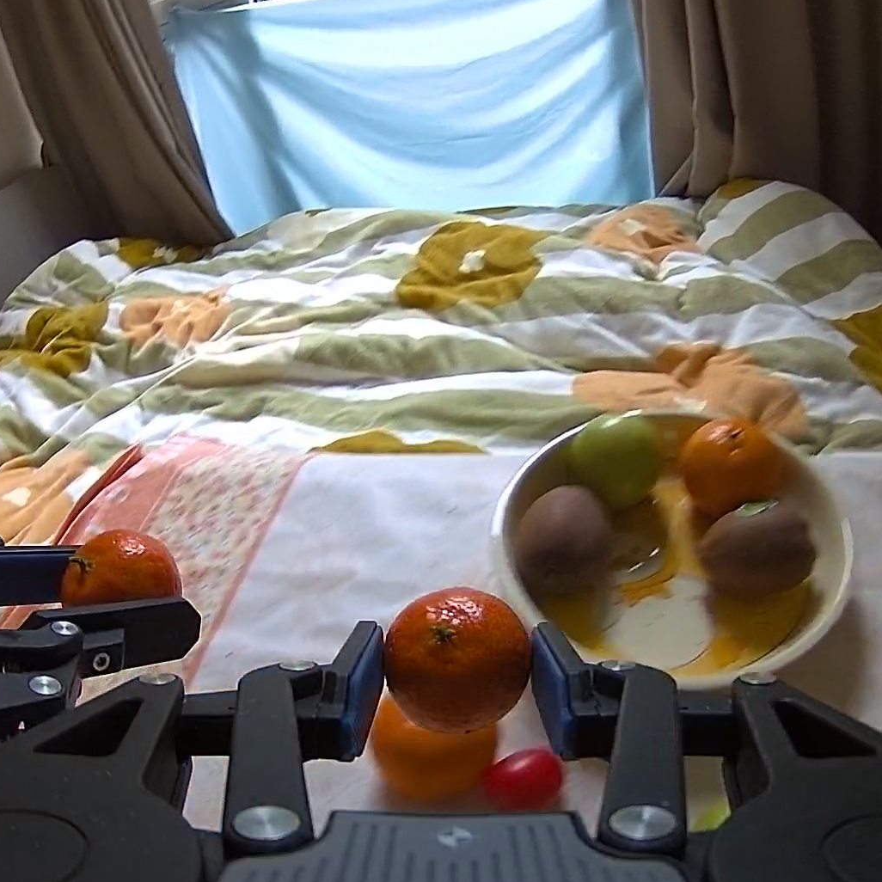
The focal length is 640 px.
Is the green apple narrow enough to be grasped by fingers that can open only to 2.3 centimeters?
Answer: no
With the wrist camera held in place, toward which side should the green apple be moved to centre it horizontally in the image?
Answer: left
